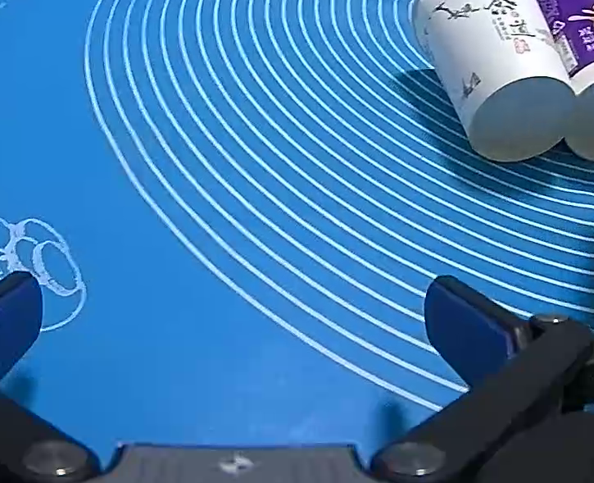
depth at the spot at <552, 2>: 26.6 centimetres
depth at the spot at <250, 10>: 31.8 centimetres
depth at the spot at <370, 106>: 26.6 centimetres
depth at the spot at <392, 88>: 28.0 centimetres
depth at the spot at <287, 377>: 16.8 centimetres
depth at the spot at <277, 84>: 27.0 centimetres
the spot at <229, 52> depth (from camera): 28.3 centimetres
